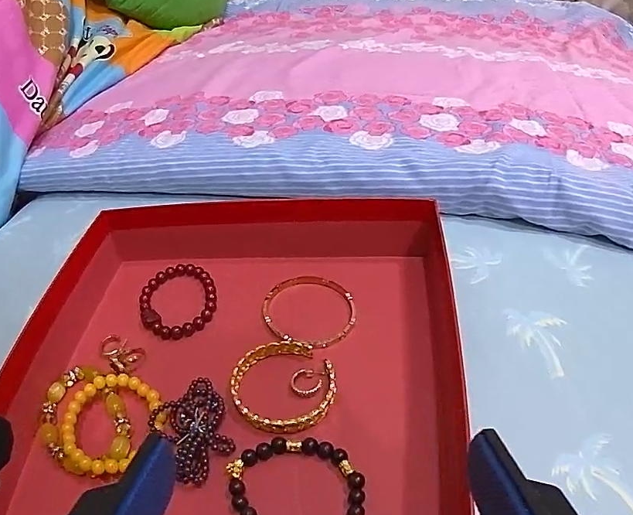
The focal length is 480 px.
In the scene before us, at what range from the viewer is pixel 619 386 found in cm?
22.9

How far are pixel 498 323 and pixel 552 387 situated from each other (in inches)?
2.16

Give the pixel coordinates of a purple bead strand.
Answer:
(194,430)

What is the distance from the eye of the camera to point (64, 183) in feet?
1.475

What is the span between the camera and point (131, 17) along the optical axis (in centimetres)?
74.4

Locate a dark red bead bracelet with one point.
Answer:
(177, 311)

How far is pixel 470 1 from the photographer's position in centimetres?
85.8

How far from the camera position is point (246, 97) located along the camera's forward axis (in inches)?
20.05

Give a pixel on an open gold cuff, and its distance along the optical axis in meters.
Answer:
[284,390], 0.253 meters

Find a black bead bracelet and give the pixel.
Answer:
(296,499)

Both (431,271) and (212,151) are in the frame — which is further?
(212,151)

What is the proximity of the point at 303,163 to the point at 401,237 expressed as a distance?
0.111m

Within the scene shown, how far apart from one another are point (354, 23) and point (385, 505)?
0.765 meters

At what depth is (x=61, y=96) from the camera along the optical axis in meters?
0.544

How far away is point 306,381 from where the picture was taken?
0.257 metres

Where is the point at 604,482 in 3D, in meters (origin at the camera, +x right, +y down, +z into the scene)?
(0.144, 0.107, 0.187)

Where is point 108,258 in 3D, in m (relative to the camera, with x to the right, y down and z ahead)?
(-0.156, -0.002, 0.337)

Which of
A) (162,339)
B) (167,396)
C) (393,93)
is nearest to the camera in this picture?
(167,396)

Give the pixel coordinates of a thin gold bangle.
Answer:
(309, 308)

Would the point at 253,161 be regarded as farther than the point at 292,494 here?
Yes

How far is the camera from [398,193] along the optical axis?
360 millimetres

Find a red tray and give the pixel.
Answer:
(461, 457)

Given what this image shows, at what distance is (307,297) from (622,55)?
0.775 metres
